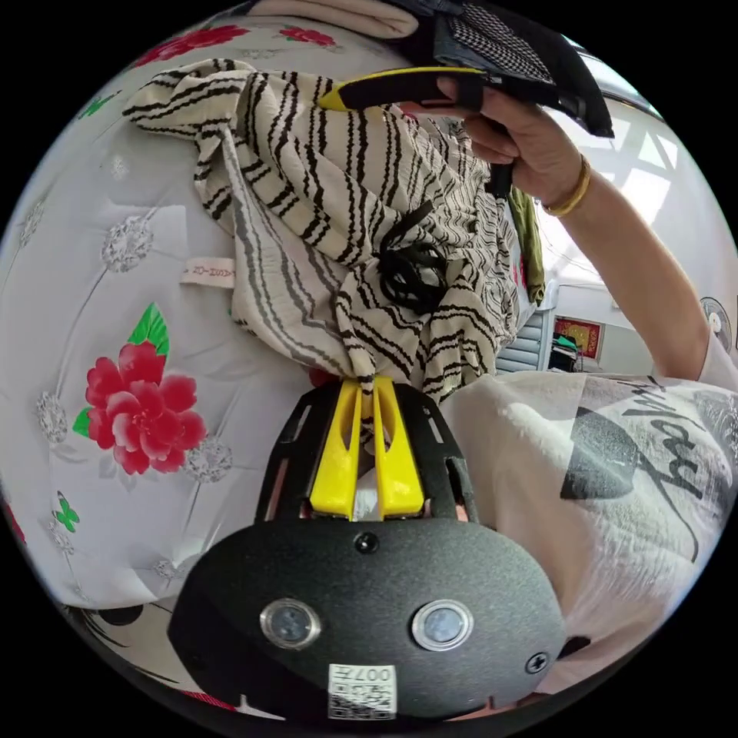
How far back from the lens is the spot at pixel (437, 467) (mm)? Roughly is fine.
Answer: 72 mm
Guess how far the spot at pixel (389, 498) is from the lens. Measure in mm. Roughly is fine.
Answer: 63 mm
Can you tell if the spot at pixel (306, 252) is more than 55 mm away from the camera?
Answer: yep
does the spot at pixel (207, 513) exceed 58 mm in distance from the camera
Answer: yep
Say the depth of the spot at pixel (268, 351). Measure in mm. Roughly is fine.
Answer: 110 mm
